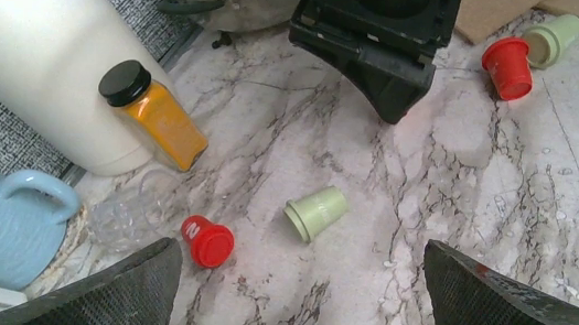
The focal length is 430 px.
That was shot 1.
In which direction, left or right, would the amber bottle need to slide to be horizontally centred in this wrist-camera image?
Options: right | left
right

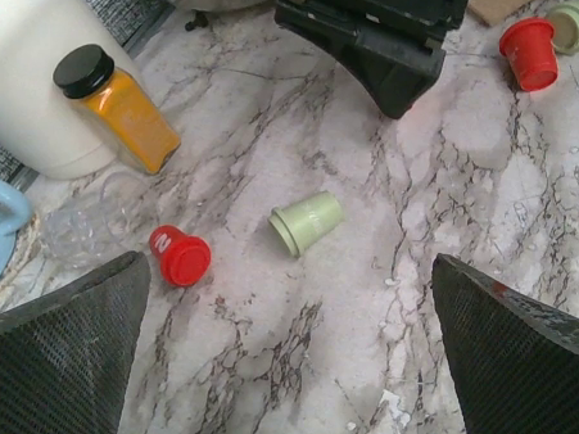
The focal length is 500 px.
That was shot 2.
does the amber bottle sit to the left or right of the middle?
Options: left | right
left

